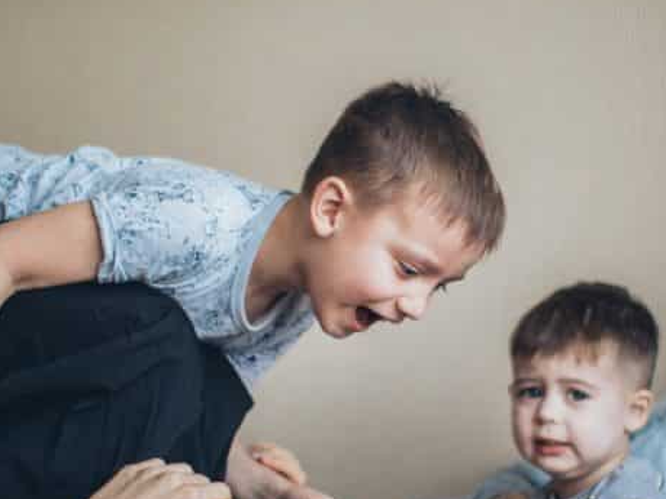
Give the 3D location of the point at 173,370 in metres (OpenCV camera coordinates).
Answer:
(-0.15, 0.11, 1.29)

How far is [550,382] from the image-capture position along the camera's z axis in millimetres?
1645

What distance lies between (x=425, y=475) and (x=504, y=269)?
0.35 m

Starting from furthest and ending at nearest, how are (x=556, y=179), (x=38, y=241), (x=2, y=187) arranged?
(x=556, y=179) → (x=2, y=187) → (x=38, y=241)

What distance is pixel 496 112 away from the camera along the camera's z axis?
2185 mm

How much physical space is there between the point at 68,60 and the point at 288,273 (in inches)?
43.3

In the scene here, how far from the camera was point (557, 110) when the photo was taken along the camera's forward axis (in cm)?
215

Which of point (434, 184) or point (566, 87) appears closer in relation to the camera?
point (434, 184)

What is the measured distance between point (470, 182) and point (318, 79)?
34.9 inches

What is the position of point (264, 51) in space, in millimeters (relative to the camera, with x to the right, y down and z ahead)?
(-113, -330, 2359)

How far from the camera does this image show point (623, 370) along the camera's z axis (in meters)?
1.65

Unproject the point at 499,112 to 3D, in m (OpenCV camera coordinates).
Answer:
(0.26, -0.21, 2.18)

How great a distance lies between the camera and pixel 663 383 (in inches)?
79.5

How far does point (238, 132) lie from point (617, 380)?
0.94 metres

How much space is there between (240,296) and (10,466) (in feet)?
1.13

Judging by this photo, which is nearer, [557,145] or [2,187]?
[2,187]

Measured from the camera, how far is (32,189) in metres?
1.63

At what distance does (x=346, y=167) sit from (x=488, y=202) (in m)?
0.16

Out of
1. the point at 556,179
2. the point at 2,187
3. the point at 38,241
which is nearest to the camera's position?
the point at 38,241

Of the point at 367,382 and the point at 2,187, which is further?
the point at 367,382

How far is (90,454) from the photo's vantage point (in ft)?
4.14

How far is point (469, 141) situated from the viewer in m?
1.50

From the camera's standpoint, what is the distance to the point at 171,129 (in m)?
2.39
